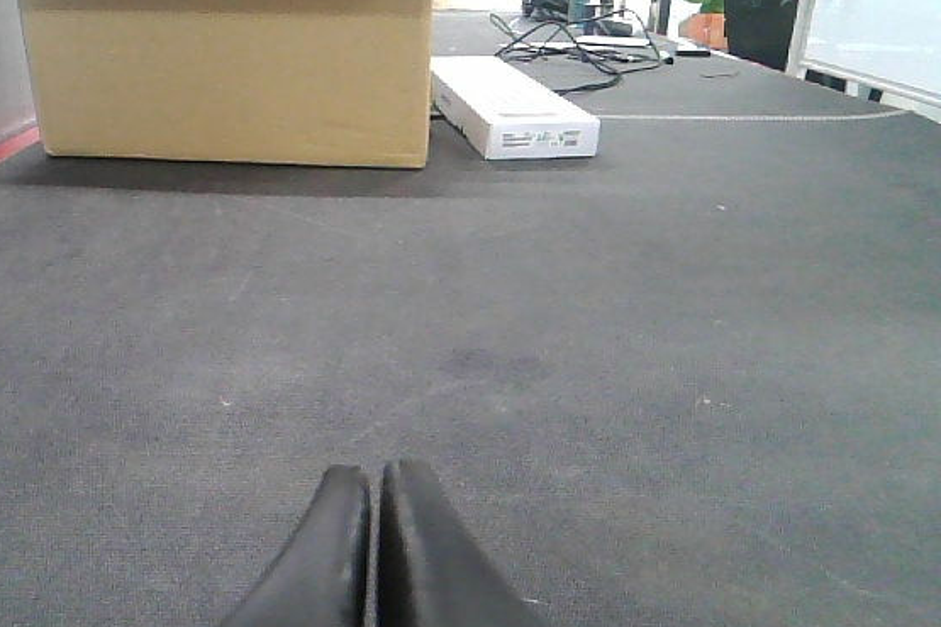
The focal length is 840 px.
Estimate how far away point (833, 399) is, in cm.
49.5
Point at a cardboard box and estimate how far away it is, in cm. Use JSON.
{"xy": [231, 51], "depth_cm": 93.2}
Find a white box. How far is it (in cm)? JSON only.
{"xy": [516, 107], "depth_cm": 109.6}
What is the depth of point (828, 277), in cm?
67.8
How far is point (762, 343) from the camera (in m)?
0.56
